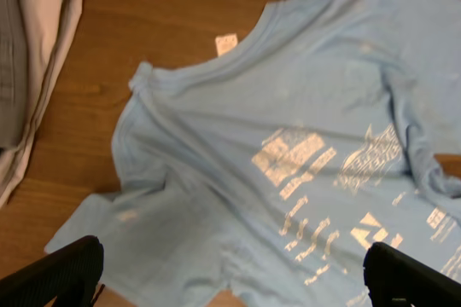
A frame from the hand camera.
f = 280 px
- Which horizontal direction in the frame should the gripper slide to line up with the pale cloth at [51, 18]?
- left
- What's the sideways direction that gets the gripper in line with the white size tag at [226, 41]?
- left
- Which side of the jaws is the light blue t-shirt at [279, 139] on in the picture, left or right?
- right
- To reach the white size tag, which vertical direction in the picture must the light blue t-shirt at [279, 139] travel?
- up
- Going by the picture alone, is the light blue t-shirt at [279, 139] up or down from the pale cloth at [51, 18]? One word.
- down
